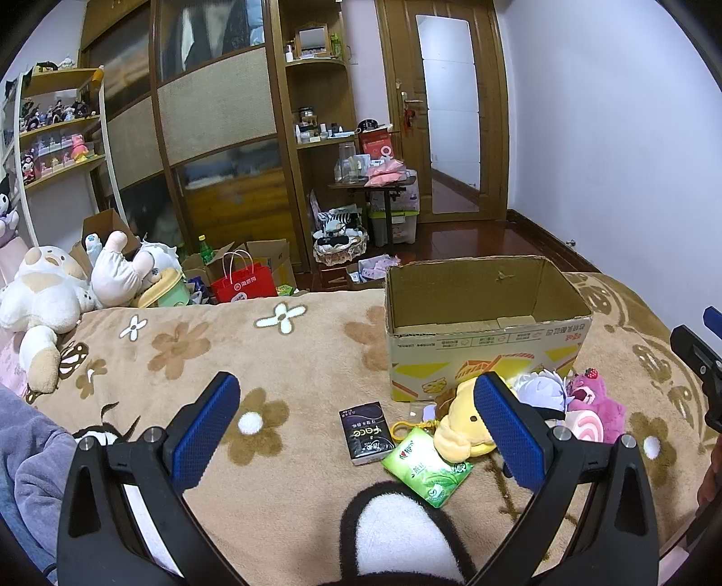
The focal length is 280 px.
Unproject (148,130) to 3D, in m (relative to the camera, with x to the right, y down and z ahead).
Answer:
(-1.146, -0.898, 0.996)

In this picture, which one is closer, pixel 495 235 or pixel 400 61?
pixel 400 61

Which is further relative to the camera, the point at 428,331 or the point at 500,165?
the point at 500,165

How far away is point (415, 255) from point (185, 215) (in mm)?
1371

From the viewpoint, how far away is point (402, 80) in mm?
1451

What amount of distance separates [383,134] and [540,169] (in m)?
1.101

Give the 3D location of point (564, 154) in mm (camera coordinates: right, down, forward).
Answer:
(1243, -841, 1167)

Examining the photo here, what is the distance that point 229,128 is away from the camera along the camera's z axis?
107.3 centimetres

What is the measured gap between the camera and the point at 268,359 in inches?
15.87

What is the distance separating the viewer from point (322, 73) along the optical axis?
114.1cm

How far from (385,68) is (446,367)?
1936mm

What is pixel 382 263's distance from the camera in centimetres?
130.0

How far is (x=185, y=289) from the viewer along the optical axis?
2.793 ft

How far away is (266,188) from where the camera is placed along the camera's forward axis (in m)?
1.331

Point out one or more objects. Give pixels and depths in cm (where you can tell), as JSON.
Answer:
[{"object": "black-and-white plush", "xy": [397, 537]}, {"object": "yellow plush", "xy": [456, 433], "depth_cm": 22.1}, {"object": "black packet", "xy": [366, 431], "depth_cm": 26.6}, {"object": "pink bear", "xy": [594, 397]}, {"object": "red bag", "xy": [244, 282], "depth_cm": 98.5}, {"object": "pink swirl plush", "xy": [587, 426]}]

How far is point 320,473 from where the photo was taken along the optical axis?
24.9 cm

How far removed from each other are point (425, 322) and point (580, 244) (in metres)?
1.493

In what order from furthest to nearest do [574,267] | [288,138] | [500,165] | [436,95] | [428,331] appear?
1. [500,165]
2. [436,95]
3. [574,267]
4. [288,138]
5. [428,331]
